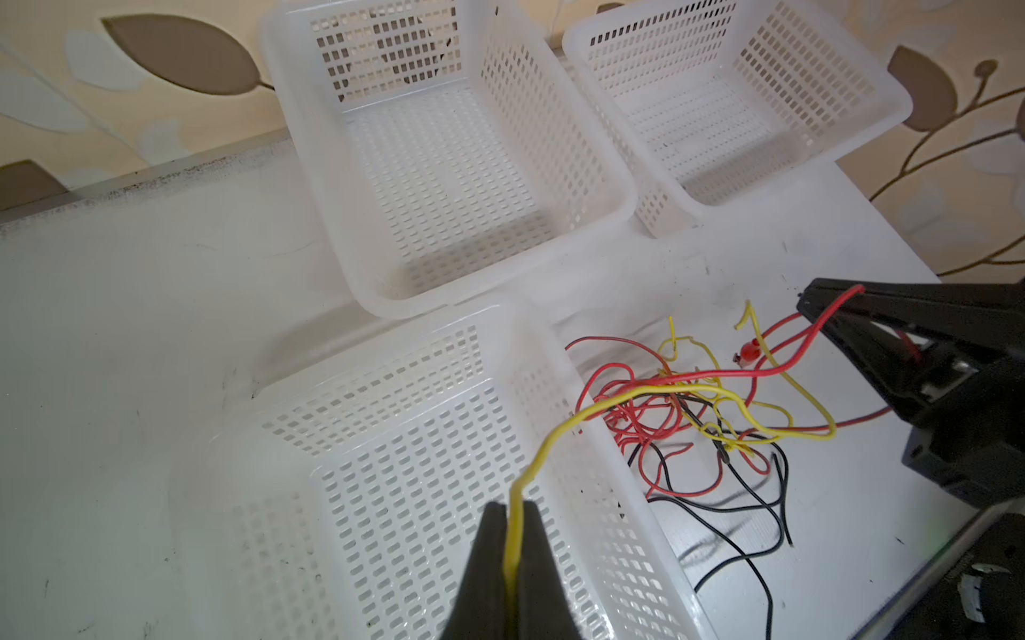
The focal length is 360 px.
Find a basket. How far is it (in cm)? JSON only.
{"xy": [464, 167], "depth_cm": 43.7}
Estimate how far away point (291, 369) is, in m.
0.345
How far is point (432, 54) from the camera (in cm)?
44.8
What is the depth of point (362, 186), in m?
0.409
